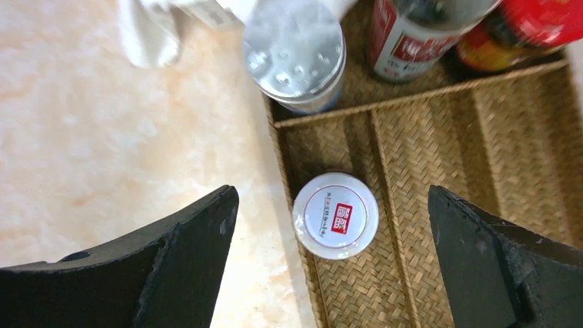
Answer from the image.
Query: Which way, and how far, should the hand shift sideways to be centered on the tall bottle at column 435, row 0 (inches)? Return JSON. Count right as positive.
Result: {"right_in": 2.0}
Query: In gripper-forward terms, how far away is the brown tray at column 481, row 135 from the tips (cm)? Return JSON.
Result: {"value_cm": 10.6}
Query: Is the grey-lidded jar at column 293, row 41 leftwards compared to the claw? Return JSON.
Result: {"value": true}
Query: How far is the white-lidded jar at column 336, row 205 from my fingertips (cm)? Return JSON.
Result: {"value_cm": 8.8}
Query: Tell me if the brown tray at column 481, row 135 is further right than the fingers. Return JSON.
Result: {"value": true}
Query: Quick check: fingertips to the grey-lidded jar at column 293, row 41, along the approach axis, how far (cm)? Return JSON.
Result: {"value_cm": 8.0}
